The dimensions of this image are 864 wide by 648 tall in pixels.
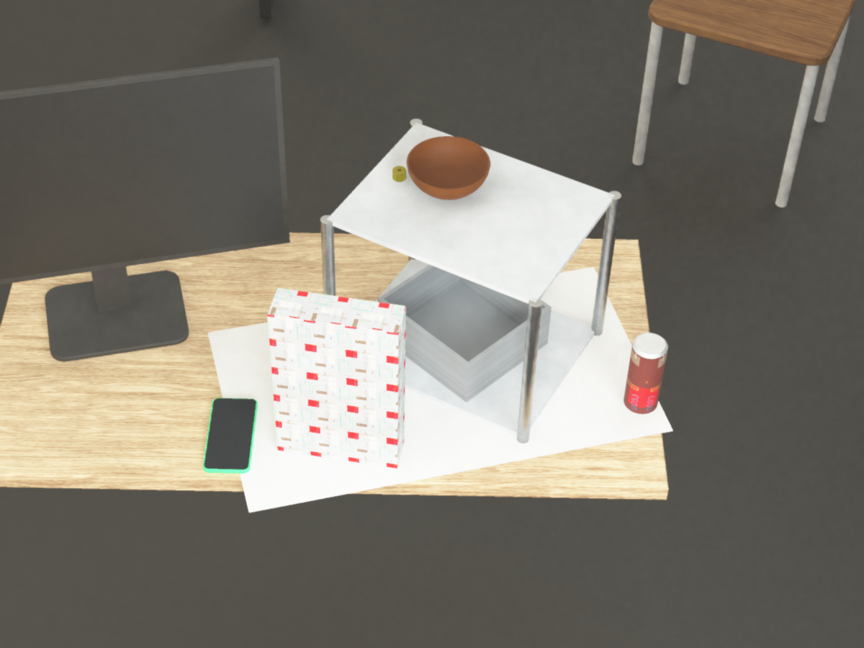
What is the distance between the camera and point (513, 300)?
256.4 centimetres

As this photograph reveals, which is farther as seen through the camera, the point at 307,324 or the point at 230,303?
the point at 230,303

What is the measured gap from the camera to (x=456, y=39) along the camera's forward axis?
4484 mm

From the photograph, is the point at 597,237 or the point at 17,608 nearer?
the point at 17,608

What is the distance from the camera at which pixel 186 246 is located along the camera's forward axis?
2522 mm

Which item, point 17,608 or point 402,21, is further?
point 402,21

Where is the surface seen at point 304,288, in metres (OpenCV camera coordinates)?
(-0.212, -0.059, 2.655)

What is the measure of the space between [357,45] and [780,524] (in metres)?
1.895

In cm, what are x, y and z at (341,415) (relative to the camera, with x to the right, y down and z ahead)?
(-13.1, 13.2, 232.2)

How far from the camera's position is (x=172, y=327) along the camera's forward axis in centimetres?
257.1

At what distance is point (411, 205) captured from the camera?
7.755 ft

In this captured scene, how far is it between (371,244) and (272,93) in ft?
1.480

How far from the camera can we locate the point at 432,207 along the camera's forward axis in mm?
2362

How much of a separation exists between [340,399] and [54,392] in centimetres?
49.0

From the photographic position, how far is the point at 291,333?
7.279 feet

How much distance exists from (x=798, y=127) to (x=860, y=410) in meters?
0.726

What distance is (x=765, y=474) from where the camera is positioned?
11.154 ft
